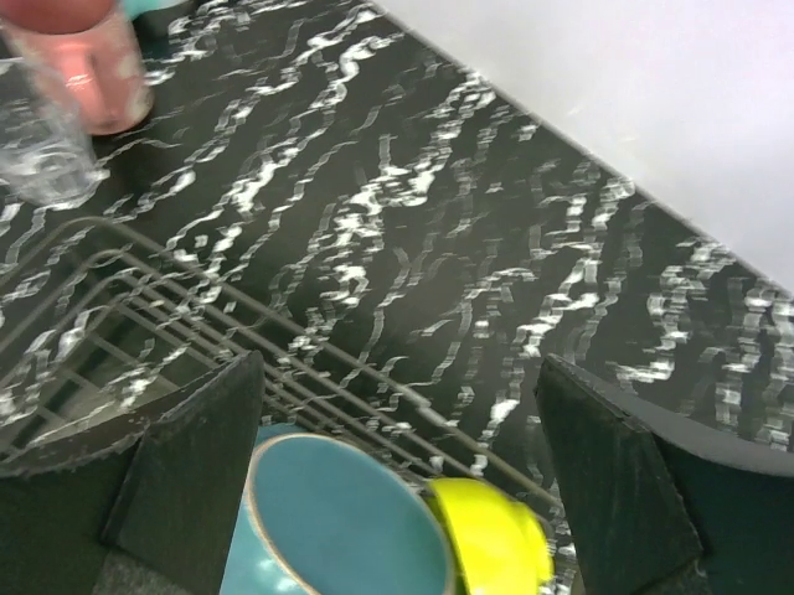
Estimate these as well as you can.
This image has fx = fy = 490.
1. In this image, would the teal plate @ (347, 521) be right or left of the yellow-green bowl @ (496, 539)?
left
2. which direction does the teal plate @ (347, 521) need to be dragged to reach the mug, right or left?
left
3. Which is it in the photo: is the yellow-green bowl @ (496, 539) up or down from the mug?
down
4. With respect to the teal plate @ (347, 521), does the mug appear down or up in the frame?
up
